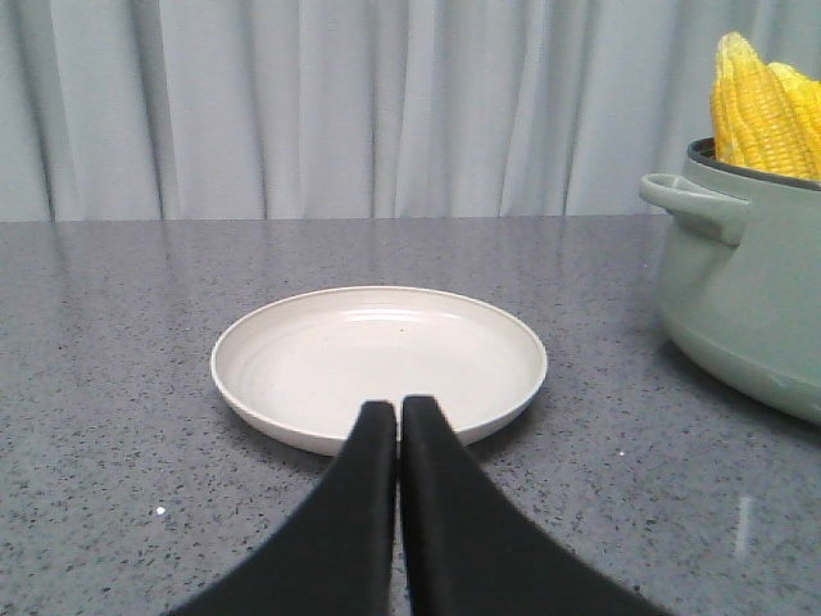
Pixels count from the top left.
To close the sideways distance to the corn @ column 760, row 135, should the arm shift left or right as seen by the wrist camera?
right

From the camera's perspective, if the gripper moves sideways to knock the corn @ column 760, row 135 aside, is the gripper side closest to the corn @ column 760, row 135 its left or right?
right

